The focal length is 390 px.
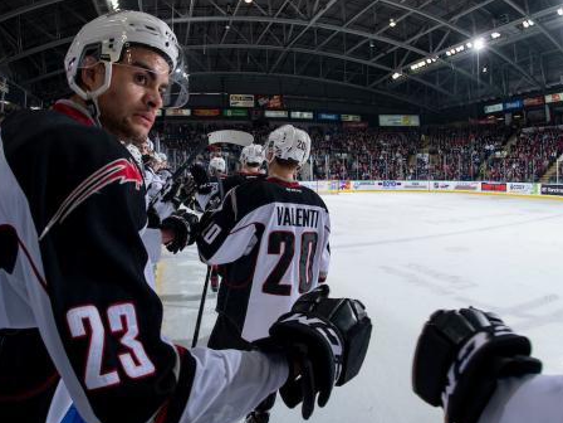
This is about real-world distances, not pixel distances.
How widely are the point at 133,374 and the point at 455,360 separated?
0.65 meters

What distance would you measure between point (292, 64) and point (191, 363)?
28.0m

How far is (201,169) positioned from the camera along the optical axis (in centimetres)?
357

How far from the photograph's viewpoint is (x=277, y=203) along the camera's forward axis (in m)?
2.21

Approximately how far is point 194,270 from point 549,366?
14.0 feet

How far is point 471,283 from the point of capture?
5.04 meters

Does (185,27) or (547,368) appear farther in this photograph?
(185,27)

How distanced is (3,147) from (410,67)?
85.3ft

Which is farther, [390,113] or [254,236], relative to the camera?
[390,113]

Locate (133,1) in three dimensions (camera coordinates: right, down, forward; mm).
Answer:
(-6396, -9048, 16198)

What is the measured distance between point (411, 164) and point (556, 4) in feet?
45.2

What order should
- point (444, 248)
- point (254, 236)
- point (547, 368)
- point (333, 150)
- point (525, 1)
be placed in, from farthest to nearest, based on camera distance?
point (333, 150)
point (525, 1)
point (444, 248)
point (547, 368)
point (254, 236)

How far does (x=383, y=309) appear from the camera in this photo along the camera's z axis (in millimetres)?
4193

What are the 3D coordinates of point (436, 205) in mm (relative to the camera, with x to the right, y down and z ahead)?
(5227, -213, 14073)

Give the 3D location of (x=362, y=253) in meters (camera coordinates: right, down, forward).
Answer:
(1.30, 0.68, 6.65)

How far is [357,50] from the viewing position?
25.7 metres

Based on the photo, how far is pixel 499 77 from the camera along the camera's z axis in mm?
27431

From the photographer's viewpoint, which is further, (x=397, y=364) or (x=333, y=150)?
(x=333, y=150)

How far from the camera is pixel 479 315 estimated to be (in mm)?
933

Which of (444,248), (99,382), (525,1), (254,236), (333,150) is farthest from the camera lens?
(333,150)

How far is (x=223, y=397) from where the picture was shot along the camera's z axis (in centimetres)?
78

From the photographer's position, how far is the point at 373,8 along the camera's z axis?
1932 centimetres

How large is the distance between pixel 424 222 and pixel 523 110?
2153cm
